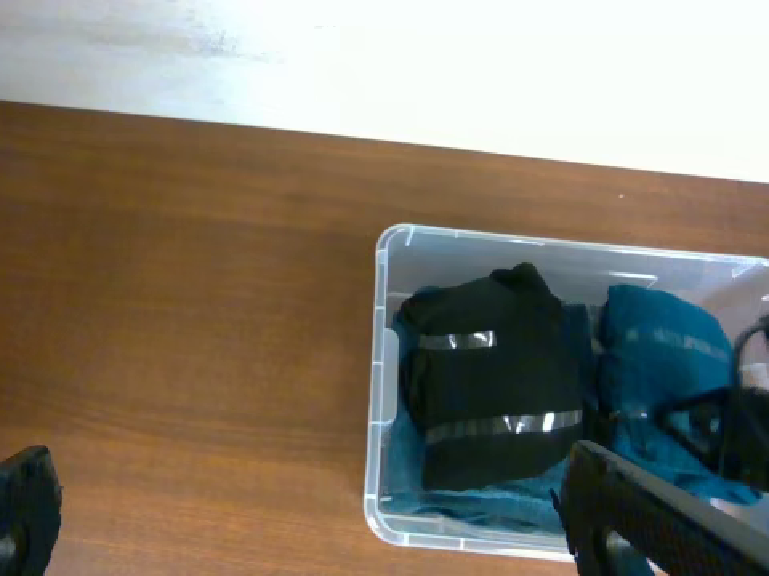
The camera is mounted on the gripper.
If I wanted my jaws lined up with the black garment at (476,384), how far would I slide sideways? Round it. Spell it out. right: five inches
What's the camera's distance to the black garment at (476,384)? Round it. Spell it out. eighteen inches
